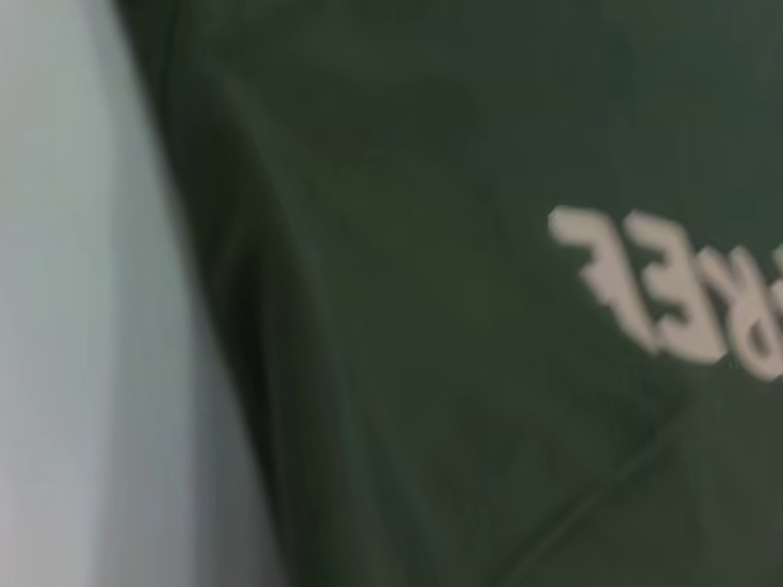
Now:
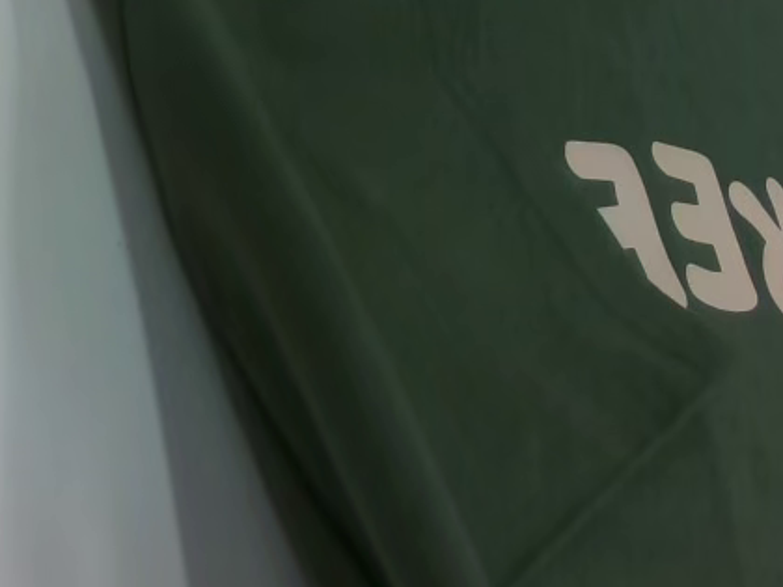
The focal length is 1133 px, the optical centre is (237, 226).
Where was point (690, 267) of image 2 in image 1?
[663, 320]
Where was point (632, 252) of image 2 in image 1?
[611, 304]
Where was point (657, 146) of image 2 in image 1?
[635, 215]
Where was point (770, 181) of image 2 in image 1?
[739, 249]
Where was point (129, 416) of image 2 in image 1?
[187, 417]
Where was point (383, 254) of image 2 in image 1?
[393, 297]
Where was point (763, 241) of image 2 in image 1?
[730, 301]
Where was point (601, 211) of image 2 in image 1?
[583, 268]
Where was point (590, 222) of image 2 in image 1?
[572, 277]
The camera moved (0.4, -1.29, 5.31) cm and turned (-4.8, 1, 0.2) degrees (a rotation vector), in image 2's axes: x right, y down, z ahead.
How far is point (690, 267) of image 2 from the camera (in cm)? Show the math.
Same point in image 1: (663, 320)
Lens distortion: small
With the camera's turn undone = (663, 320) rotated by (4.8, -1, -0.2) degrees = (639, 223)
Disparity in x = 639 - 690 = -51 px
Pixels from centre = 639 - 237 = 402 px
Depth = (focal length * move right - pixels from centre * move ahead) / disparity = (1133 * 0.4 - 402 * 5.31) / (-51) = (453.2 - 2134.62) / (-51) = -1681.42 / (-51) = 33.0 cm
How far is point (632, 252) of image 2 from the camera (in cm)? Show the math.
Same point in image 1: (611, 304)
Lens distortion: small
With the camera's turn undone = (611, 304) rotated by (4.8, -1, -0.2) degrees = (588, 208)
Disparity in x = 588 - 632 = -44 px
Pixels from centre = 588 - 237 = 351 px
Depth = (focal length * move right - pixels from centre * move ahead) / disparity = (1133 * 0.4 - 351 * 5.31) / (-44) = (453.2 - 1863.81) / (-44) = -1410.61 / (-44) = 32.1 cm
